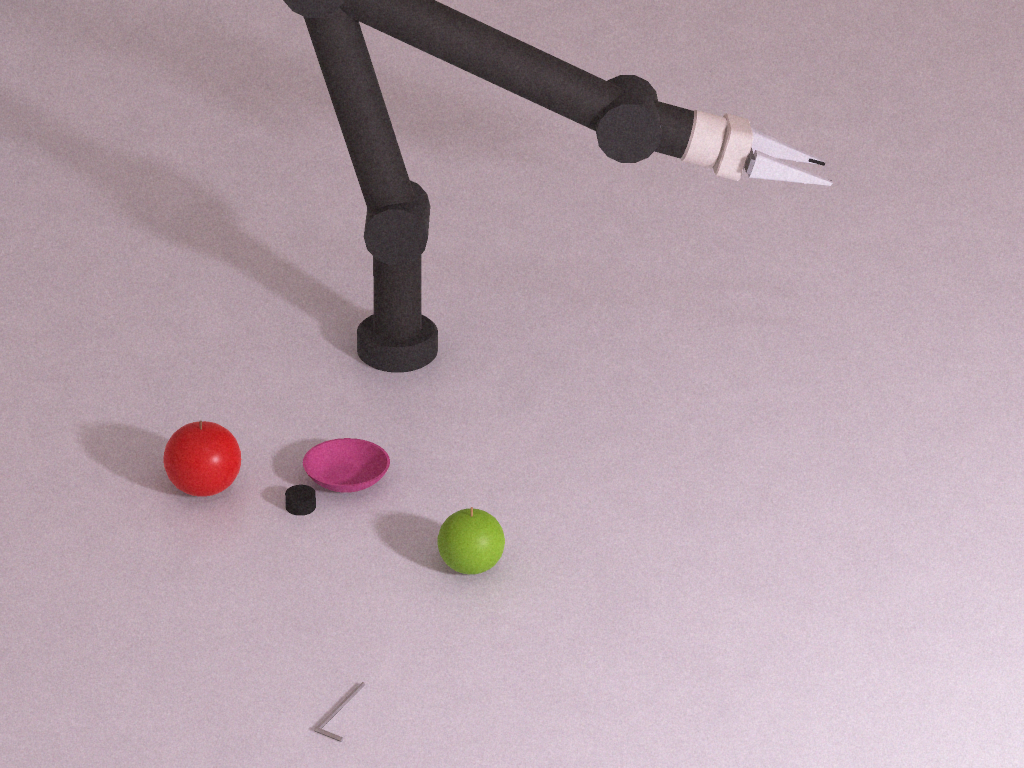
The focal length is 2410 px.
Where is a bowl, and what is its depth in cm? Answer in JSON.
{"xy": [346, 464], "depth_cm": 268.8}
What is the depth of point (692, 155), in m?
2.74
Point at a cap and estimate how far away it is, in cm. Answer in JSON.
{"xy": [300, 500], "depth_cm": 260.0}
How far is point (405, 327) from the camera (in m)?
2.85
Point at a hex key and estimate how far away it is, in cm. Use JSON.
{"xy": [335, 712], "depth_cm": 232.1}
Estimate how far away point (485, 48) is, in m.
2.67
